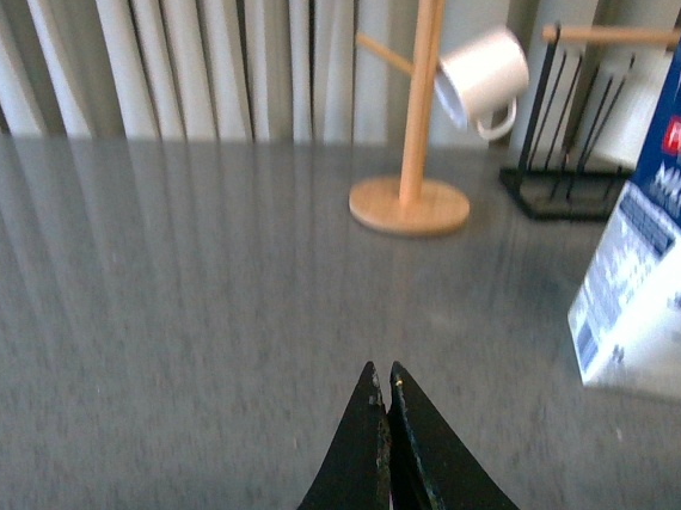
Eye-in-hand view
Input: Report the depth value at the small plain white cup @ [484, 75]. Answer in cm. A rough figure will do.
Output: 43cm.
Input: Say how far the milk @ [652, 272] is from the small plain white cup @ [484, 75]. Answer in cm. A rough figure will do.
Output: 25cm.
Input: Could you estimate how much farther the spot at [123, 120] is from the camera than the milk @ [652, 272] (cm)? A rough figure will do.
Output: 46cm.
